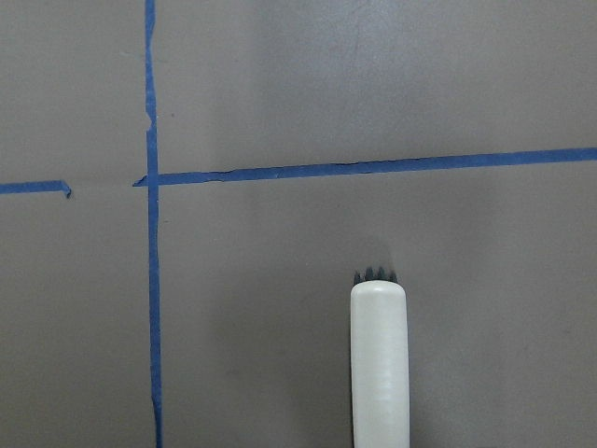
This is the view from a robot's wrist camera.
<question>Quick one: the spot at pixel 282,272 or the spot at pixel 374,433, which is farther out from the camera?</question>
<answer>The spot at pixel 282,272.</answer>
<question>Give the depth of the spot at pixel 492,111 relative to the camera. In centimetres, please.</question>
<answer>~34.9cm.</answer>
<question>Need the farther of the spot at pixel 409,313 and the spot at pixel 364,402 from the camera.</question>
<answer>The spot at pixel 409,313.</answer>
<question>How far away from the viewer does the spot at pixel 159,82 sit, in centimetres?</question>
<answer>~39.1cm.</answer>
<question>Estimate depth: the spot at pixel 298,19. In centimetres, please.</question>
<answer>~37.4cm.</answer>
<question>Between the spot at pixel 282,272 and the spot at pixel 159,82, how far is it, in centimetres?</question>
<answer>~20.4cm.</answer>
